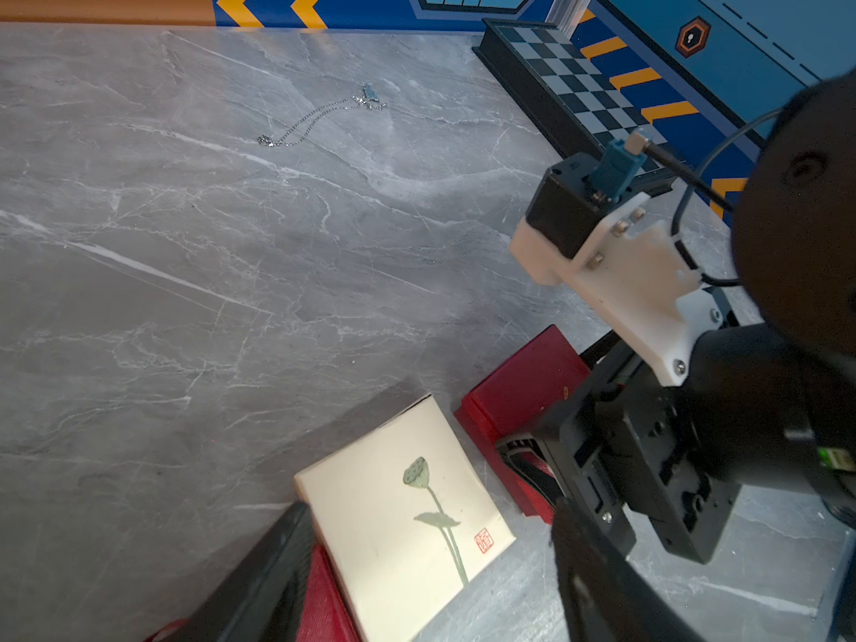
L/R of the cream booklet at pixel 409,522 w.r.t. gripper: Left
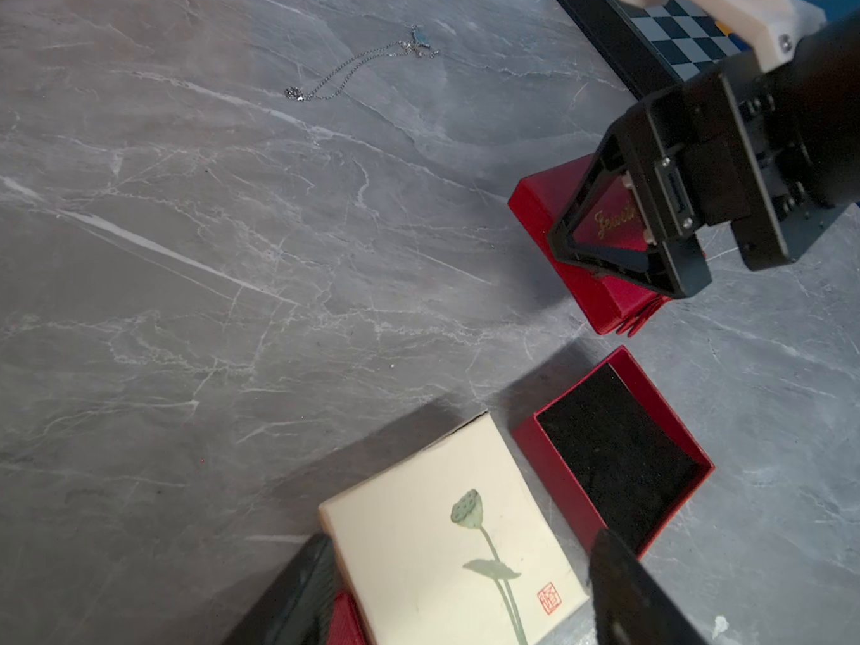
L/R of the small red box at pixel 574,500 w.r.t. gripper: Right
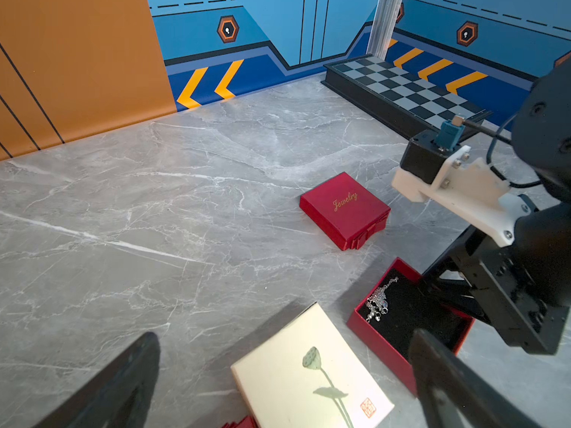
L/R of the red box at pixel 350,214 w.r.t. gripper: Right
